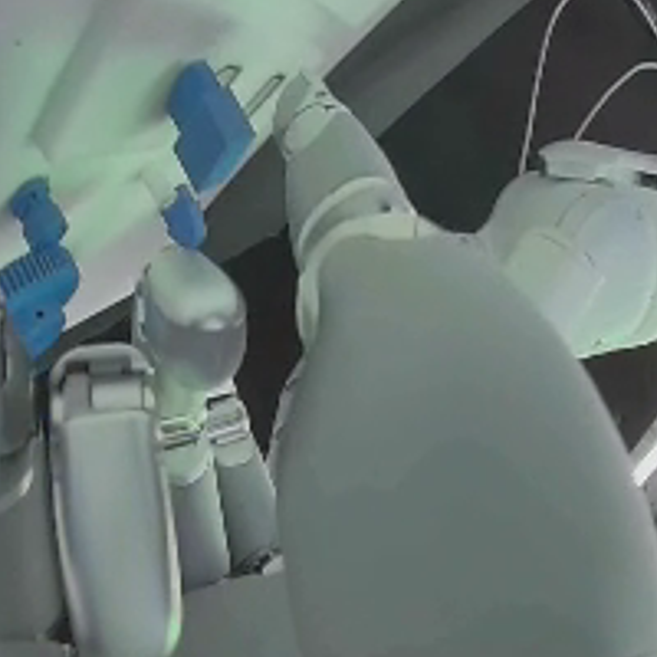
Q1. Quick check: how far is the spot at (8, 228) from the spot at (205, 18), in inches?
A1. 3.3

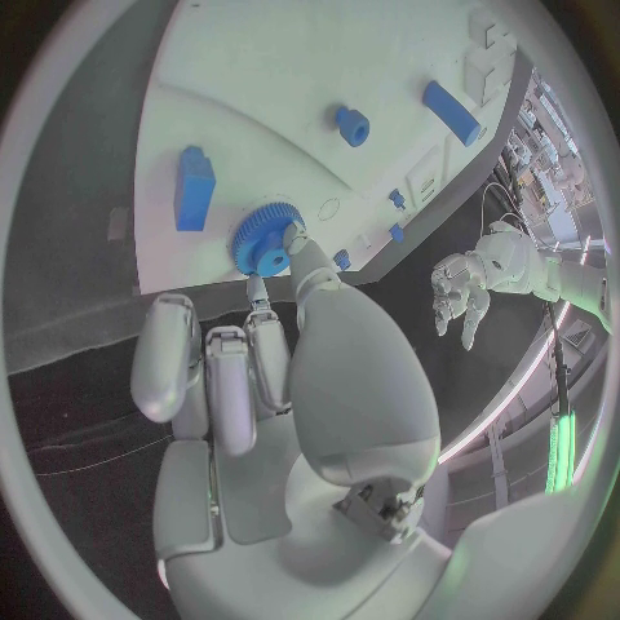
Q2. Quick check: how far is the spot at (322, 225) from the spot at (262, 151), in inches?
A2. 3.7

